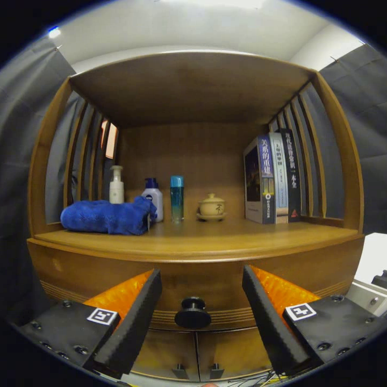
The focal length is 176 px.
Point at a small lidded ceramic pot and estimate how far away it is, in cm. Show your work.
Pixel: (211, 207)
Edges: (198, 207), (224, 207)
Apparent size = 224 - 198 = 26 px
Physical size: about 7.5 cm
Distance from the camera = focal length * physical size / apparent size = 176 * 7.5 / 26 = 50.8 cm
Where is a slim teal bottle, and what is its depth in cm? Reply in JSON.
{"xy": [177, 199], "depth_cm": 50.1}
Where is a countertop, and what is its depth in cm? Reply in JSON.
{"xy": [196, 239], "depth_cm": 28.0}
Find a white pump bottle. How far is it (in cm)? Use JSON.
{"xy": [116, 185], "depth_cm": 48.3}
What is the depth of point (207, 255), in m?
0.204
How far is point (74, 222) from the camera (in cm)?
26.2
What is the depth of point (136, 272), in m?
0.195
